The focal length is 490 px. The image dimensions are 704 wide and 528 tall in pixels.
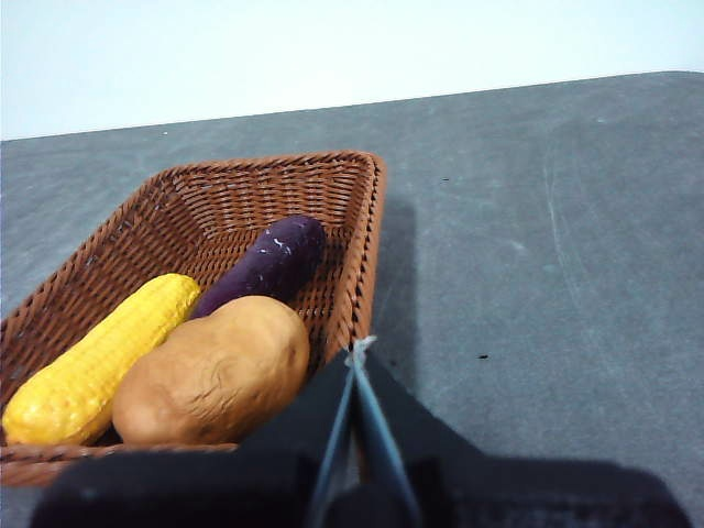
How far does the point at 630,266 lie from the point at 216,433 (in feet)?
0.93

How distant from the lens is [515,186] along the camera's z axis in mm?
454

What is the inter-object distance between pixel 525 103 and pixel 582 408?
484 millimetres

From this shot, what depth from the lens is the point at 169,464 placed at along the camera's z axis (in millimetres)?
56

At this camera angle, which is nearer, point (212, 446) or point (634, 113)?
point (212, 446)

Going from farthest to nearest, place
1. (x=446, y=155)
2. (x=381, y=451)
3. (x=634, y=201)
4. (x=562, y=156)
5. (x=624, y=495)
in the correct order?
(x=446, y=155) → (x=562, y=156) → (x=634, y=201) → (x=381, y=451) → (x=624, y=495)

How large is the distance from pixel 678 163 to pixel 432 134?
0.25 metres

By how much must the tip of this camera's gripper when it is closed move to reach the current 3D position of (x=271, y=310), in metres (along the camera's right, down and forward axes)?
(-0.043, -0.003, 0.103)

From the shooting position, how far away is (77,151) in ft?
2.25

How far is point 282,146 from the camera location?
24.14 inches

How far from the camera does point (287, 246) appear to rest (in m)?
0.32

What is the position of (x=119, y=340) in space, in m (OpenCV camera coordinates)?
(-0.123, 0.040, 0.254)

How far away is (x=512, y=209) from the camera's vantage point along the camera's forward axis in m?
0.42

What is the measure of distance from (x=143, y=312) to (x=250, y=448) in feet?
0.72

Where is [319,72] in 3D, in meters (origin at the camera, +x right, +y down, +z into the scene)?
(-0.057, -0.265, 0.692)

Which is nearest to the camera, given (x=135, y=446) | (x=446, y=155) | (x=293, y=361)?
(x=135, y=446)

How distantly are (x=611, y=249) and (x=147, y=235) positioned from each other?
13.28 inches

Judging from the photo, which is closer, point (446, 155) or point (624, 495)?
point (624, 495)

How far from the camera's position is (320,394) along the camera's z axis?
0.326 ft

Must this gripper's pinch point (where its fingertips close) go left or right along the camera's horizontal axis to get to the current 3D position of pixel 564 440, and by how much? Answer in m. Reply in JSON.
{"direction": "right", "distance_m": 0.097}

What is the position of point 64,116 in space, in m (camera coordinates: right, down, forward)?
(-0.443, -0.219, 0.744)

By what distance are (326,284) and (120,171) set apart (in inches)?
15.34

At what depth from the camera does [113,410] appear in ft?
0.69

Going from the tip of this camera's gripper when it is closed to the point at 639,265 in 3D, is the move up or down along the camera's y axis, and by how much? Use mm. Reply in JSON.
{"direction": "up", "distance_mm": 24}

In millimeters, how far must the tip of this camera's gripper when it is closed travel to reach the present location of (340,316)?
106

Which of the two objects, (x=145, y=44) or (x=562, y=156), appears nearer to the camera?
(x=562, y=156)

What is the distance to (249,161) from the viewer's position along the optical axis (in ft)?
1.34
